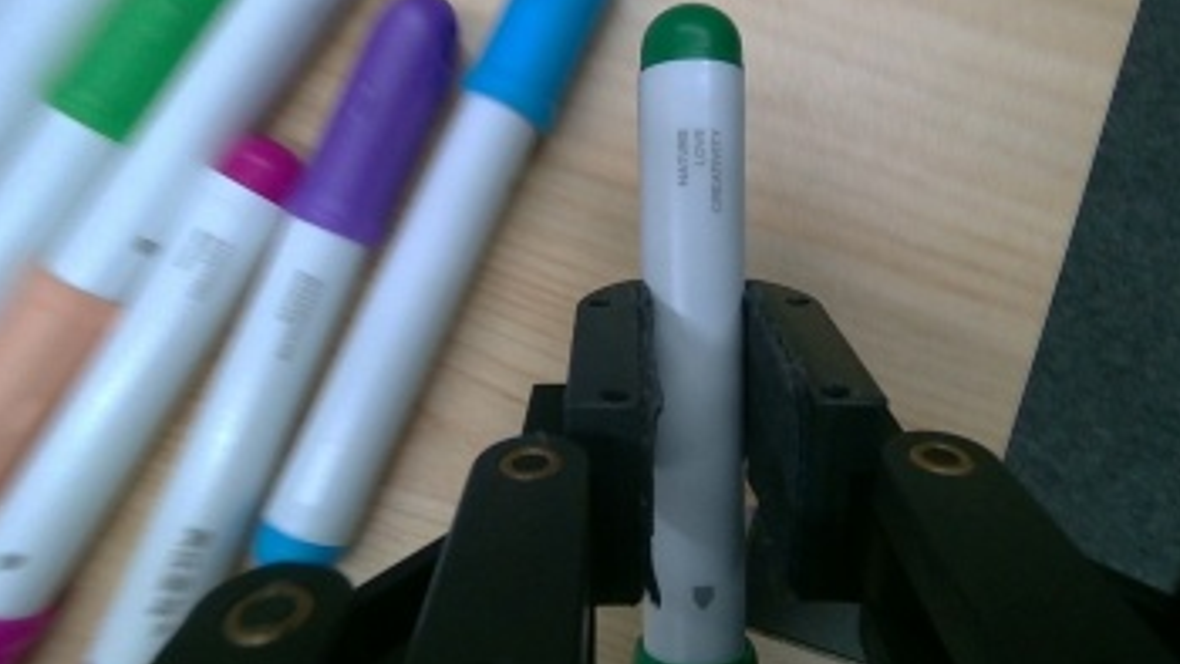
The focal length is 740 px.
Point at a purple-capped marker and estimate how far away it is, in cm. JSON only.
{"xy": [402, 75], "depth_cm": 13.0}
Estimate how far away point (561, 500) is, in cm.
6.4
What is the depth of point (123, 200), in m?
0.127
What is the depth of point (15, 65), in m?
0.129
